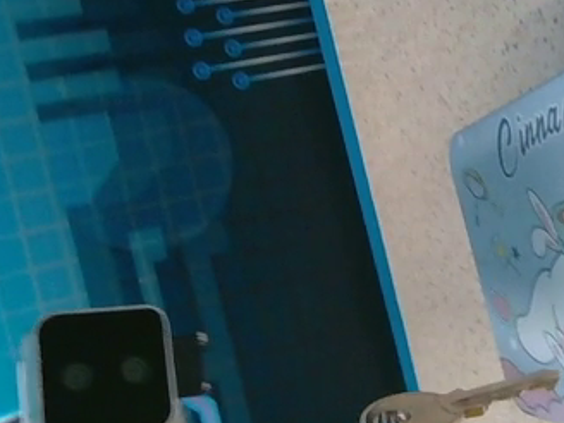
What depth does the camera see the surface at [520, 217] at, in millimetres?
About 251mm

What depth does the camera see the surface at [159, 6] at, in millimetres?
About 754mm

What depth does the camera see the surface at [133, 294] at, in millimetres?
About 722mm

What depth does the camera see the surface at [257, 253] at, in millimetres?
About 745mm

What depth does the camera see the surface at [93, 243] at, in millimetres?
About 721mm

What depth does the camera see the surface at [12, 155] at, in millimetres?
About 719mm

